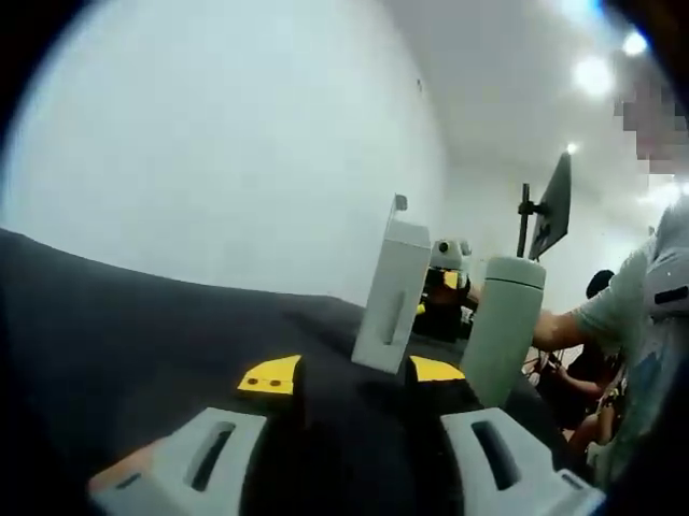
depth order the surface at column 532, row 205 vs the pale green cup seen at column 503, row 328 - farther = The surface at column 532, row 205.
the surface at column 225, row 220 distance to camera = 0.467 meters.
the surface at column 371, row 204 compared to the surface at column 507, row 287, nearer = The surface at column 507, row 287.
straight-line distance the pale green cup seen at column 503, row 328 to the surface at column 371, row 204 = 0.915 meters.
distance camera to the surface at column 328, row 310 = 0.621 meters.
